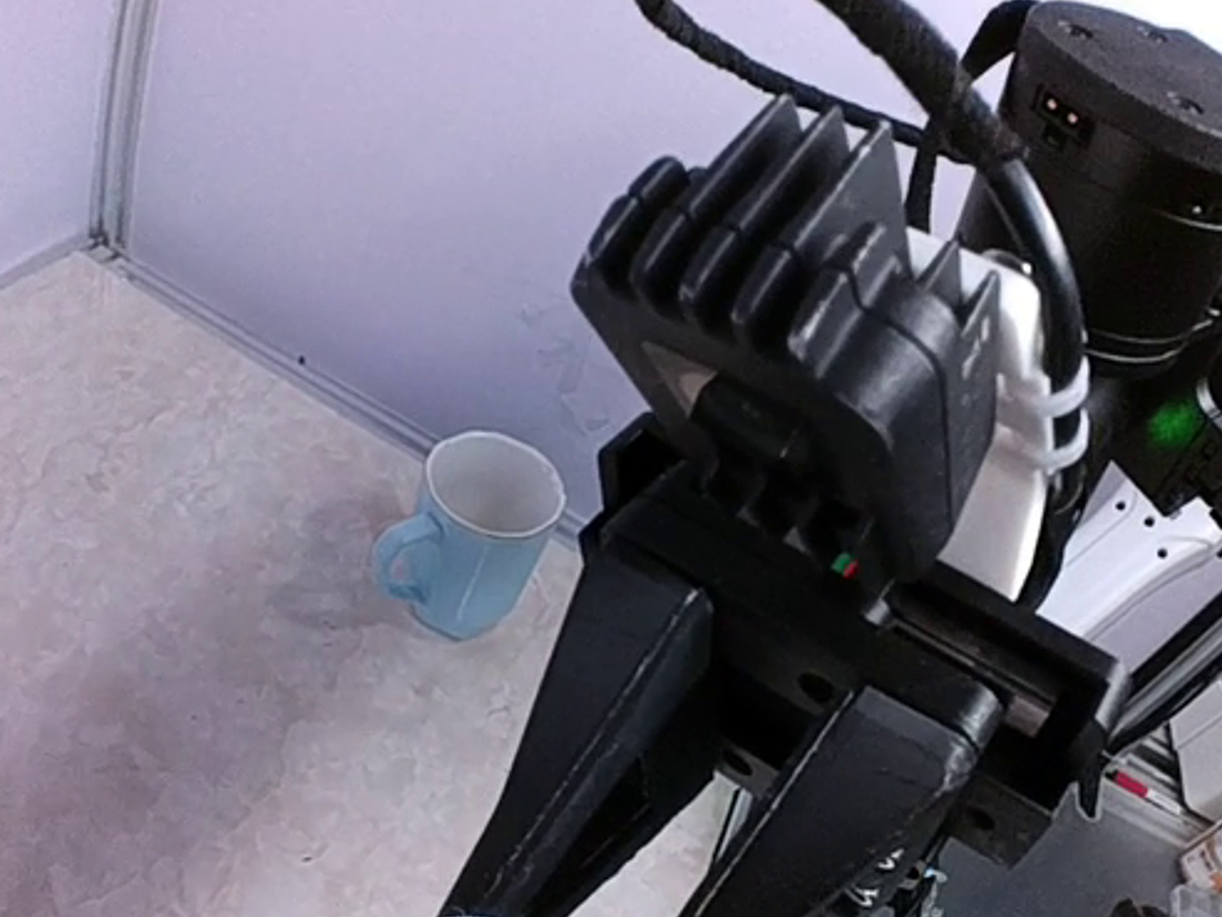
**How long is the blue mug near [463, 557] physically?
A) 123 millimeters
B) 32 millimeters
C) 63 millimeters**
A) 123 millimeters

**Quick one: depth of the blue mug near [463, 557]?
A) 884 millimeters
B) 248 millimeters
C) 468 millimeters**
C) 468 millimeters

